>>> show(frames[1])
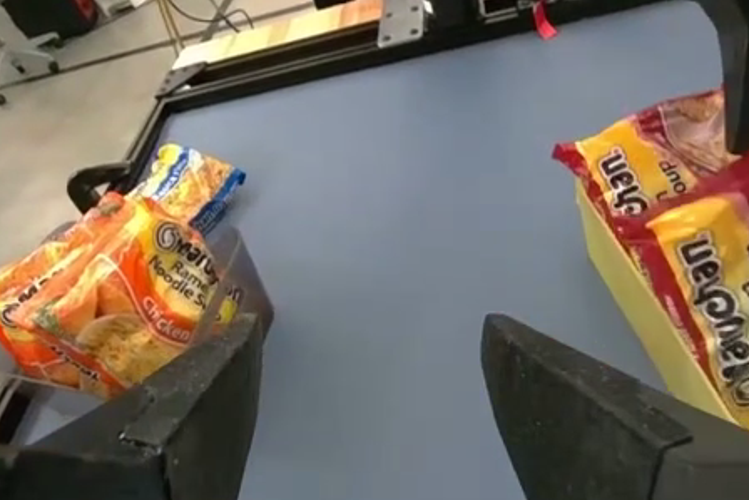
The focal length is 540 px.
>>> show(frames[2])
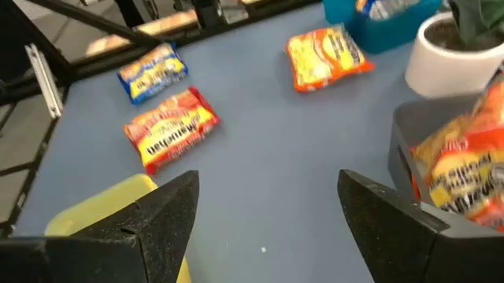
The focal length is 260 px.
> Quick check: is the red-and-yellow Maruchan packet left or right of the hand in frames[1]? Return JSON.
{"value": "right"}
